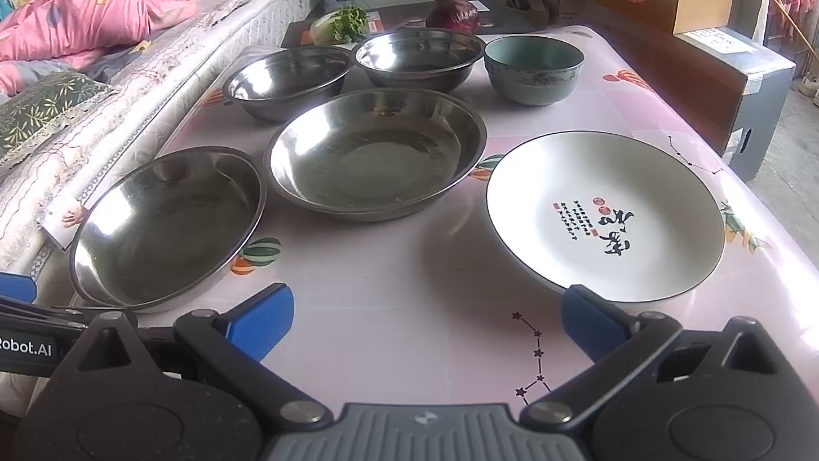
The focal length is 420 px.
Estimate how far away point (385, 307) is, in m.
0.272
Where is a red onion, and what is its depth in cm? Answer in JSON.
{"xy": [452, 14], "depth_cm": 73.1}
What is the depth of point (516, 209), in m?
0.318
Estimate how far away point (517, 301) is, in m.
0.269
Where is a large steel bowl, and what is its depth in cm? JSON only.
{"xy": [171, 225], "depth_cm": 33.3}
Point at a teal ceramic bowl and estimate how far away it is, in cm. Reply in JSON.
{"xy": [549, 80], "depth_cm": 41.2}
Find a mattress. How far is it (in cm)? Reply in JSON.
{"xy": [158, 88], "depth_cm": 57.9}
